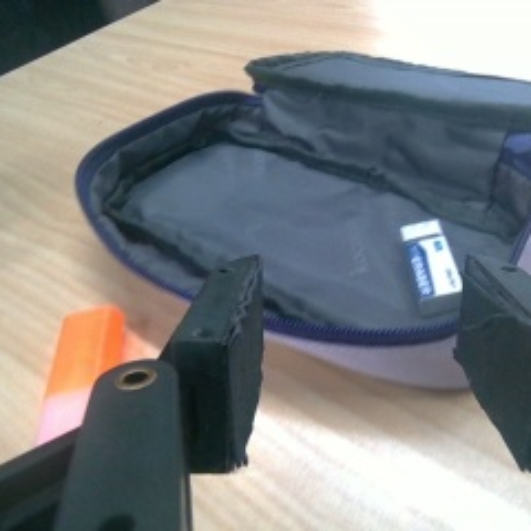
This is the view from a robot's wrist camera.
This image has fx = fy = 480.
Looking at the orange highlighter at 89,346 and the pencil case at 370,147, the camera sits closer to the orange highlighter.
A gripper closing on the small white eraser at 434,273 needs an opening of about 17 mm.
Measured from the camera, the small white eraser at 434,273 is 190 mm away.
